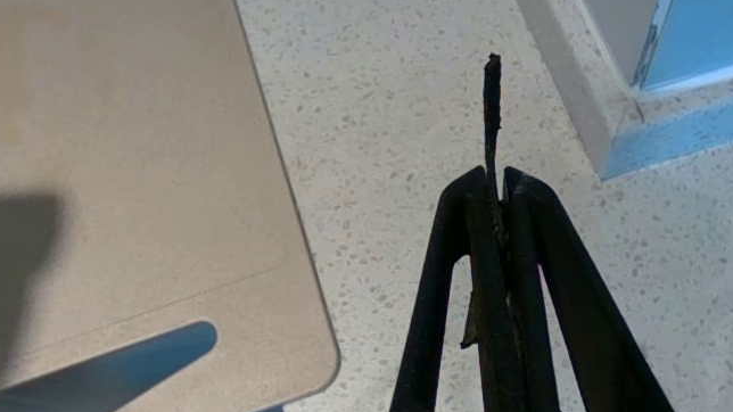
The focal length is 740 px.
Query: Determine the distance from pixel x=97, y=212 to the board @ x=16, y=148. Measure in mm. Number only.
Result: 65
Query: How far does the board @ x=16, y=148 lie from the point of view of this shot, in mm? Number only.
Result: 408
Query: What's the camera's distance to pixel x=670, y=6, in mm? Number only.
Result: 273
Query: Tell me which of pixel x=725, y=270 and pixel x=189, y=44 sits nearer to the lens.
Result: pixel x=725, y=270
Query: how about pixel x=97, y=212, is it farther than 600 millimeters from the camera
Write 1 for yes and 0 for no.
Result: 0
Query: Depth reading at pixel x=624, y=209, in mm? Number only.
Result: 350
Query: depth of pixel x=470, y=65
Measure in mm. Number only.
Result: 397
